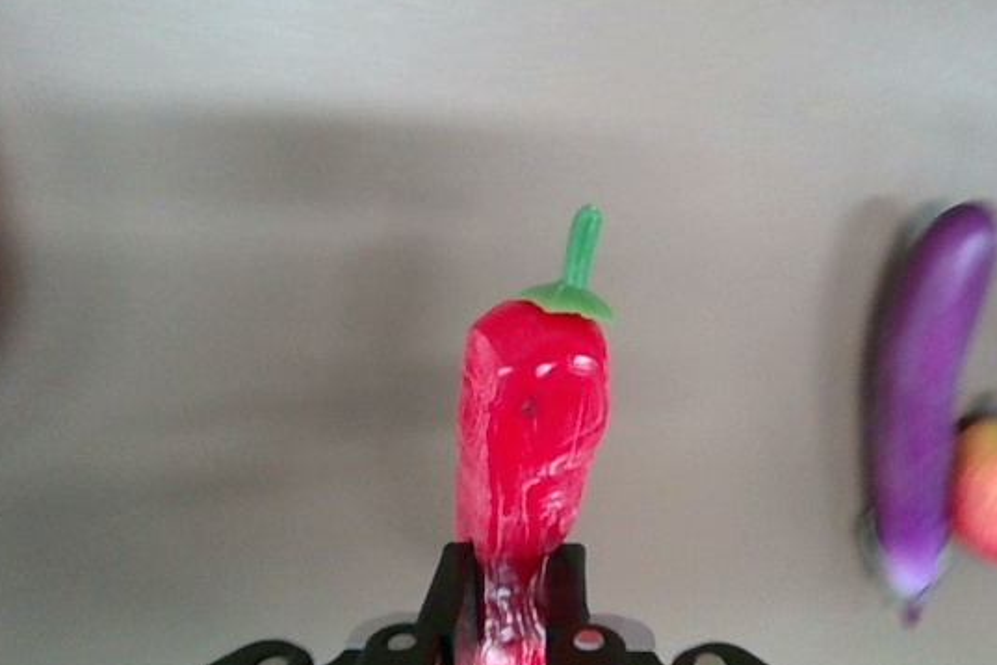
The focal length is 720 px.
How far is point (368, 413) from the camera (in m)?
0.29
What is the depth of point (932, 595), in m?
0.45
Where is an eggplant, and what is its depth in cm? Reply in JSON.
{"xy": [929, 314], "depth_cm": 33.2}
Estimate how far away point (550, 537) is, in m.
0.15
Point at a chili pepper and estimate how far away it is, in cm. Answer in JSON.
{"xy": [533, 417], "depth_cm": 13.8}
